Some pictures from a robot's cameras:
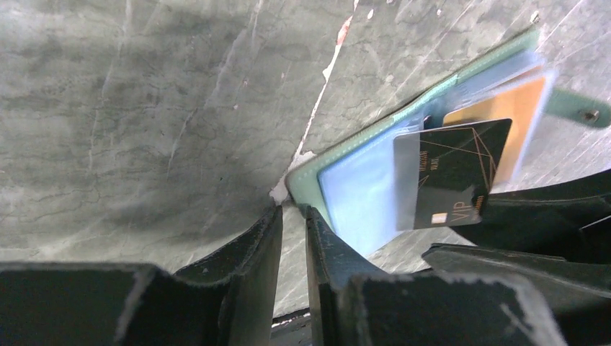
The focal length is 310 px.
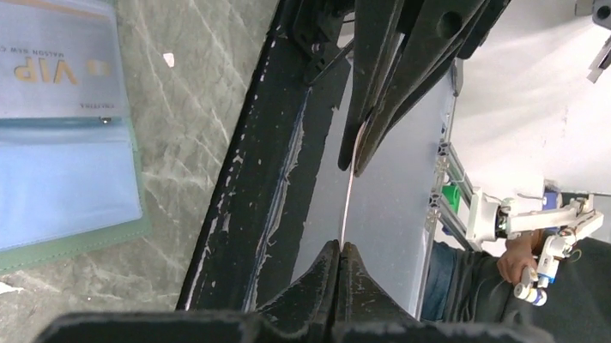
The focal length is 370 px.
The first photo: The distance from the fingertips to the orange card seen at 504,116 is 4.8 inches.
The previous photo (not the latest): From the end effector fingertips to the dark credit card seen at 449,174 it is 3.6 inches.
